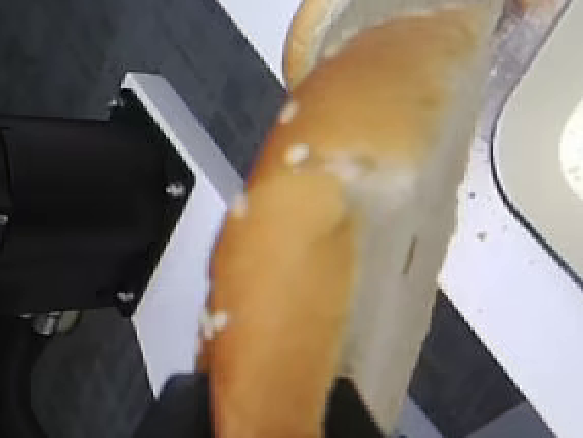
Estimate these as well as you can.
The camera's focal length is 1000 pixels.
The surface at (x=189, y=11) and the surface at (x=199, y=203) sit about 1.40 m from each other.
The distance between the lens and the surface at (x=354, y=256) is 0.10 m.
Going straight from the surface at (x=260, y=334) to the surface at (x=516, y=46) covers 0.26 m.
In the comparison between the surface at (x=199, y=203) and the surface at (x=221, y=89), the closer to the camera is the surface at (x=199, y=203).
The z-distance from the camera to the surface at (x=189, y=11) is 1.82 m.
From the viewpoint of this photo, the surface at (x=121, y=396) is 1.98 m away.
